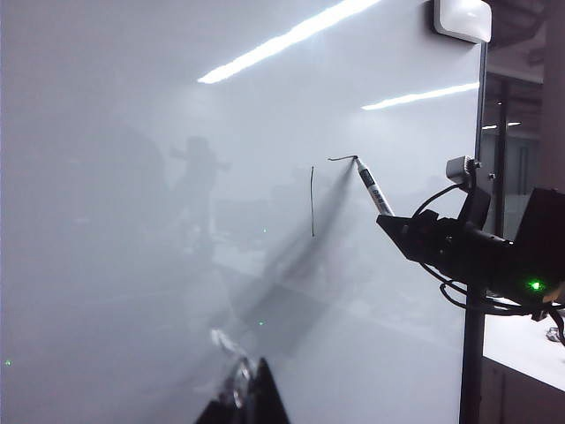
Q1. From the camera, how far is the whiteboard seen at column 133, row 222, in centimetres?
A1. 43.5cm or so.

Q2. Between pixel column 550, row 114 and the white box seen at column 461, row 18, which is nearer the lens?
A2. Looks like the white box seen at column 461, row 18.

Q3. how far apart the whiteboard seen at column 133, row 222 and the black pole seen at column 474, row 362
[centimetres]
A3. ~63.2cm

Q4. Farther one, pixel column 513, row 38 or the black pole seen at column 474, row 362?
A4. Pixel column 513, row 38 is the farther one.

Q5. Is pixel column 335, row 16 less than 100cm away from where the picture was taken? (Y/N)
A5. Y.

